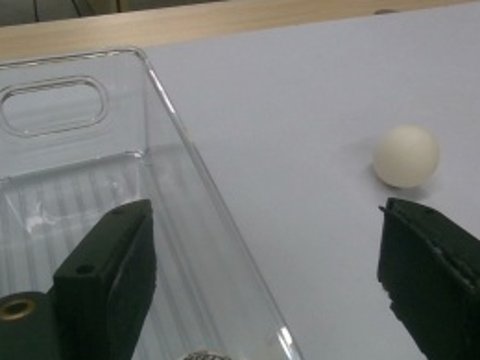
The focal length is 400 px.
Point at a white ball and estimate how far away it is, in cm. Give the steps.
Position in the image: (407, 154)
Endpoints: (373, 156), (438, 156)
Apparent size = 438 − 373 = 65 px
Physical size ≈ 3.8 cm
Depth = focal length × physical size / apparent size = 400 × 3.8 / 65 = 23.4 cm
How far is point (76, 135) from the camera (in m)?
0.237
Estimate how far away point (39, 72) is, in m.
0.199
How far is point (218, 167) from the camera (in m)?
0.262
